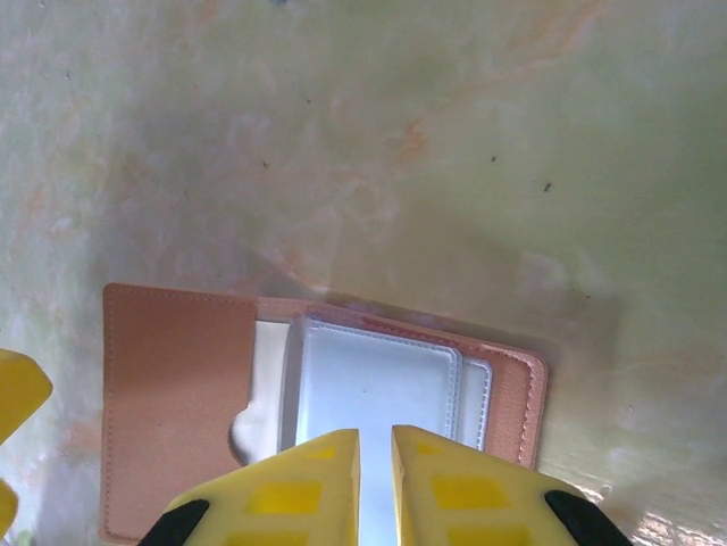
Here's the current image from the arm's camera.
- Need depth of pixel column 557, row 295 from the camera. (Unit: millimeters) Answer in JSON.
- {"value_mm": 116}
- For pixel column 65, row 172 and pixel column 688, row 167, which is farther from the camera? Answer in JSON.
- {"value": "pixel column 65, row 172"}
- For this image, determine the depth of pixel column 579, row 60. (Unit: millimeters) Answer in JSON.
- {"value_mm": 111}
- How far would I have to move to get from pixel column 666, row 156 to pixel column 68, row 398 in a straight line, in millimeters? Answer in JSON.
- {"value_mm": 339}
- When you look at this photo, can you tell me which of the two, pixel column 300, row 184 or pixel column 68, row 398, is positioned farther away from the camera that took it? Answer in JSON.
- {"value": "pixel column 68, row 398"}
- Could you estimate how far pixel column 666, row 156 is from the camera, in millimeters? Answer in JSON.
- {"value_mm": 102}
